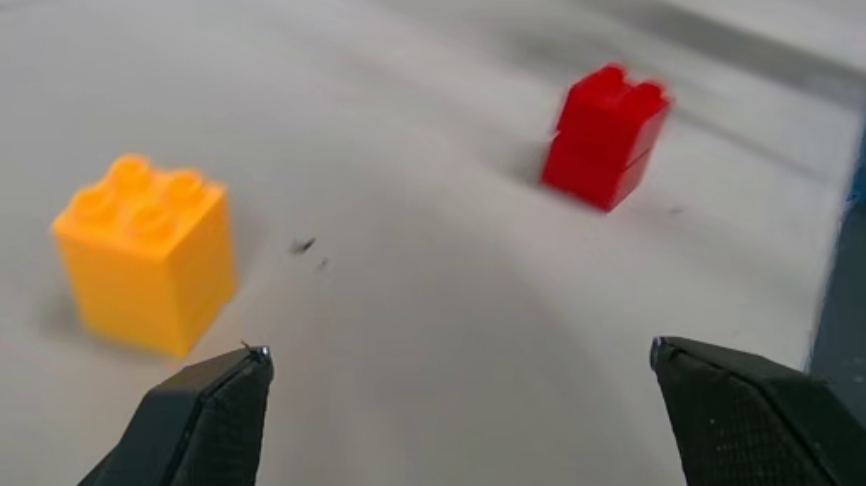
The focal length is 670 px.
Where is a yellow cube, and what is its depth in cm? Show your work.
Pixel: (143, 241)
Endpoints: (53, 228), (235, 278)
Size in the image = √((235 - 53)² + (278 - 228)²) = 189 px
Real size ≈ 5.0 cm
Distance = focal length × real size / size in the image = 670 × 5.0 / 189 = 17.7 cm
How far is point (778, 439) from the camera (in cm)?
6.9
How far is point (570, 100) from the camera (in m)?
0.24
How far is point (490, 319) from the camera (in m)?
0.21
